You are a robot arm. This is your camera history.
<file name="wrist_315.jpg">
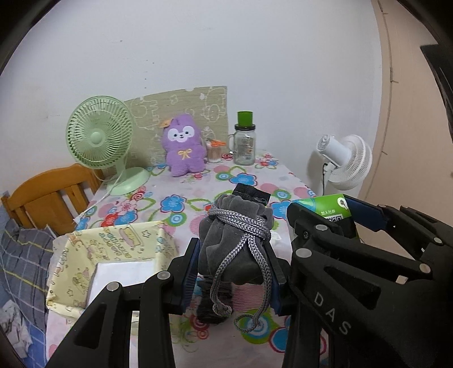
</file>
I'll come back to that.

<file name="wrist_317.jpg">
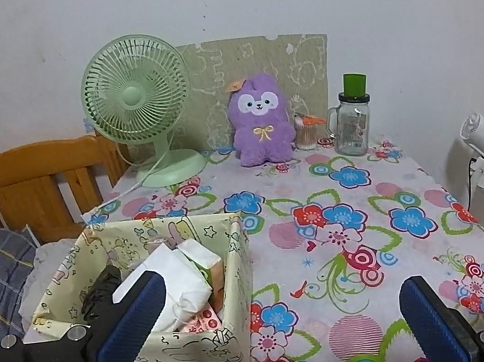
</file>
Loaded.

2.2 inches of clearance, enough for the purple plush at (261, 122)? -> no
